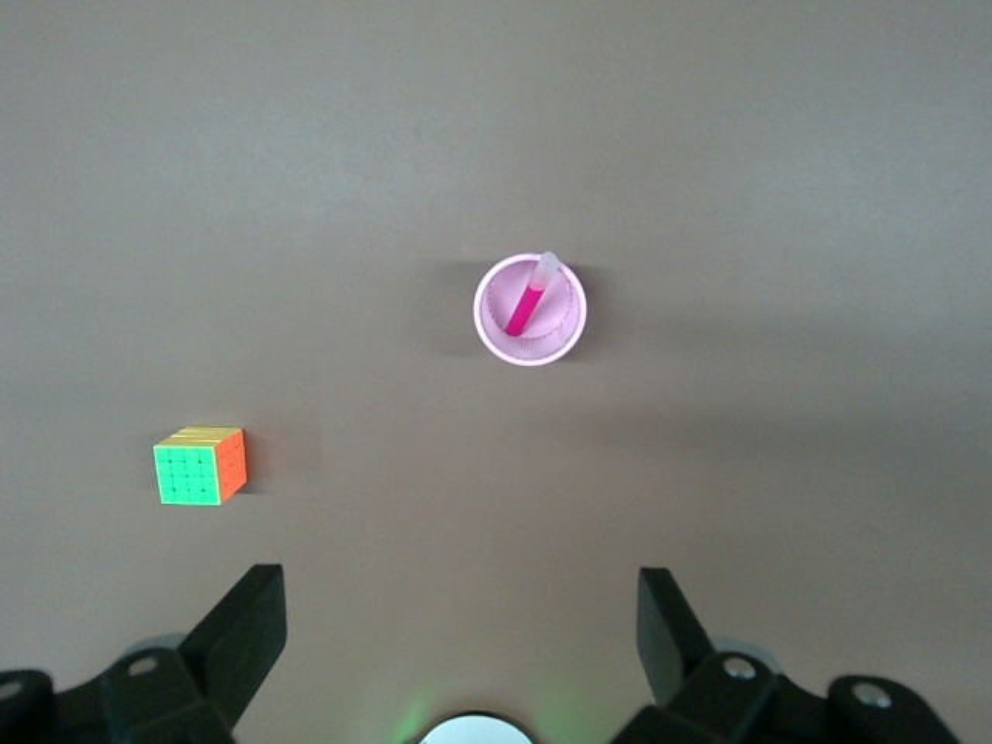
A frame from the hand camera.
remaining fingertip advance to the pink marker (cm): 31
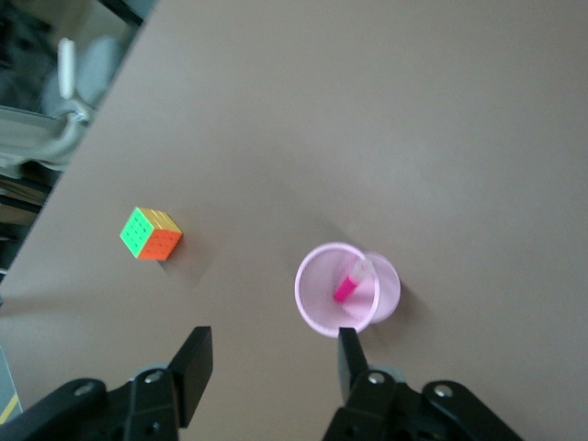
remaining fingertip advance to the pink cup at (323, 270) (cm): 24
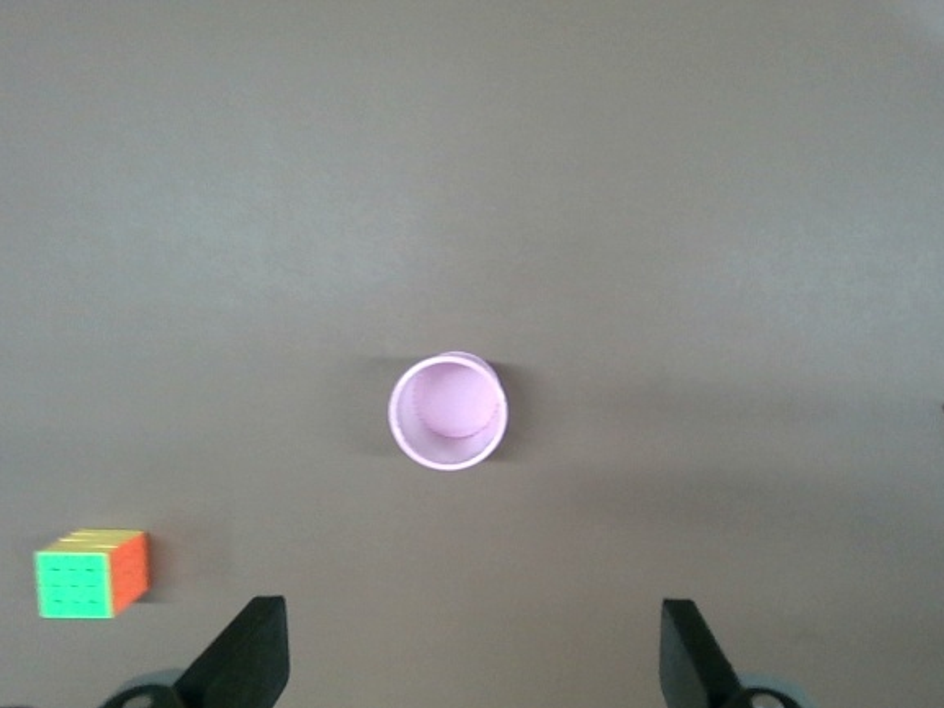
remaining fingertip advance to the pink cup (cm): 42
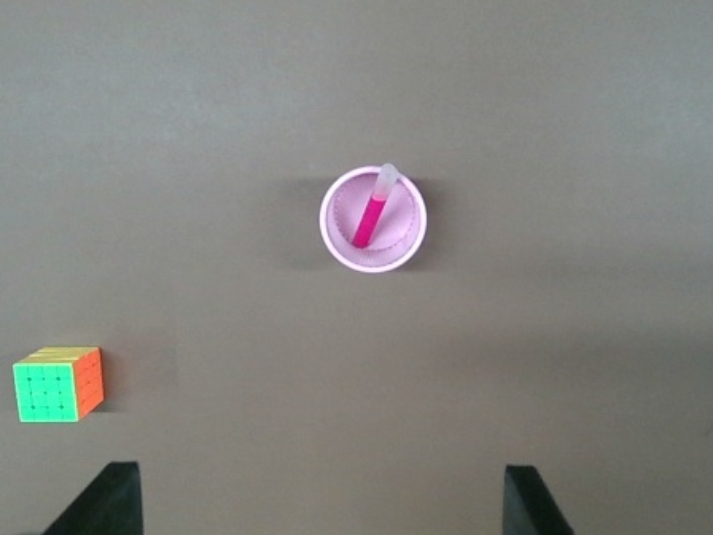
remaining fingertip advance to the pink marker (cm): 35
